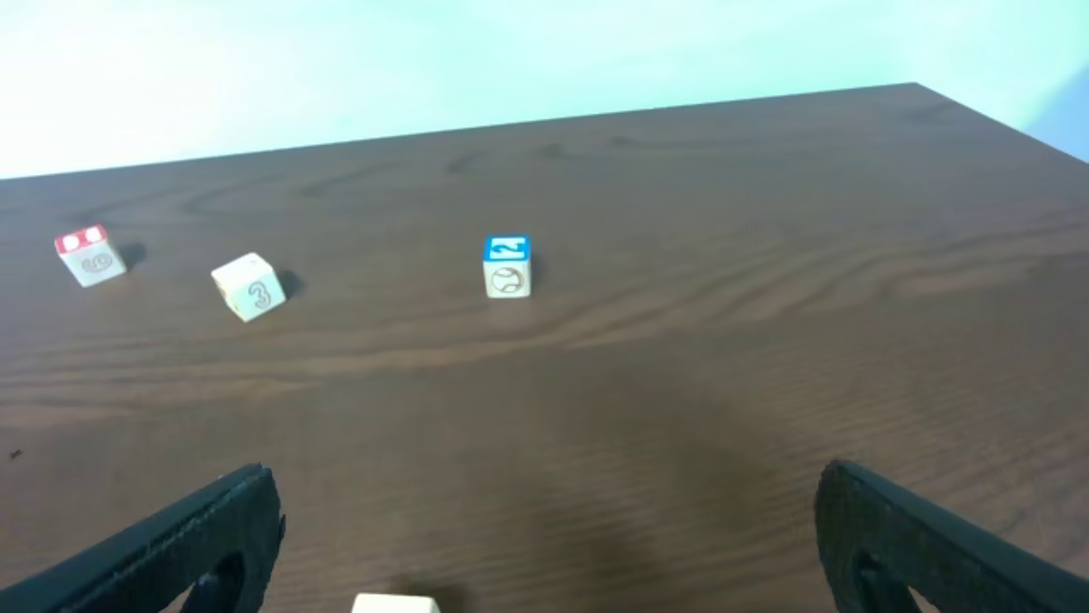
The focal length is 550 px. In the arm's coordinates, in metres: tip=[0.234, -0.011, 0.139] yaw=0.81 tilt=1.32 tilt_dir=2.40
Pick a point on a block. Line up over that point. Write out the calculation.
Block: pixel (247, 281)
Going straight down, the gripper lands: below the picture
Error right in the picture ≈ -0.197 m
Error up in the picture ≈ 0.228 m
Picture right, in the arm's axes = (cos(yaw), sin(yaw)) = (cos(0.81), sin(0.81)) = (0.689, 0.724)
Picture up, in the arm's axes = (-sin(yaw), cos(yaw)) = (-0.724, 0.689)
Move = error right · picture right + error up · picture up = -0.197 · (0.689, 0.724) + 0.228 · (-0.724, 0.689) = (-0.301, 0.014) m
New position = tip + move = (0.234, -0.011) + (-0.301, 0.014) = (-0.067, 0.003) m
Distance to move = √((-0.301)² + 0.014²) = 0.301 m
Lined up to begin with (within 0.02 m)? 0.301 ≥ 0.02, so no
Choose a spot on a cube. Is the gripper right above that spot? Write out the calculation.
Cube: pixel (92, 261)
Going straight down, the gripper lands: below the picture
Error right in the picture ≈ -0.336 m
Error up in the picture ≈ 0.272 m
Picture right, in the arm's axes = (cos(yaw), sin(yaw)) = (cos(0.81), sin(0.81)) = (0.689, 0.724)
Picture up, in the arm's axes = (-sin(yaw), cos(yaw)) = (-0.724, 0.689)
Move = error right · picture right + error up · picture up = -0.336 · (0.689, 0.724) + 0.272 · (-0.724, 0.689) = (-0.428, -0.056) m
New position = tip + move = (0.234, -0.011) + (-0.428, -0.056) = (-0.194, -0.067) m
Distance to move = √((-0.428)² + (-0.056)²) = 0.432 m
Lined up (within 0.02 m)? 0.432 ≥ 0.02, so no
